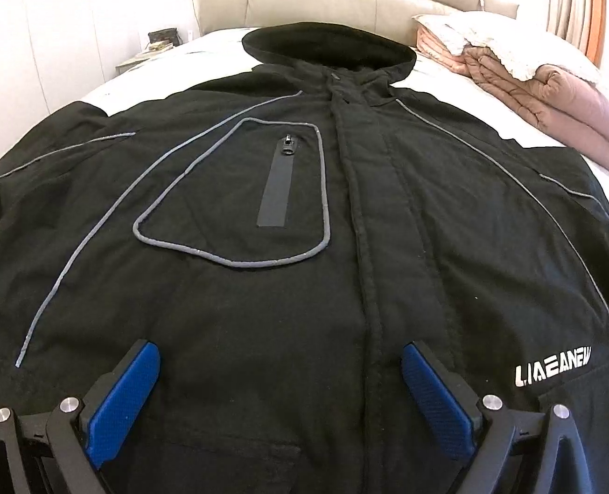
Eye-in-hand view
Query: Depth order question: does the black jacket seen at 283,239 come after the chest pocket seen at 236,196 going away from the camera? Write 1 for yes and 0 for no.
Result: 0
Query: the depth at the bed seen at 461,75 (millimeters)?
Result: Depth: 857 mm.
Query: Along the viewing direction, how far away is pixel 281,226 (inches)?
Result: Maybe 5.8 in.
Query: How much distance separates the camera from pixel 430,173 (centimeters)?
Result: Roughly 18.9 cm from the viewpoint.
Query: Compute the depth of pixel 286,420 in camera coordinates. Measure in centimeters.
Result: That's 8.7 cm.
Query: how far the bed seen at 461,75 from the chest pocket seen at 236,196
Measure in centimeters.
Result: About 116.7 cm, straight-line.
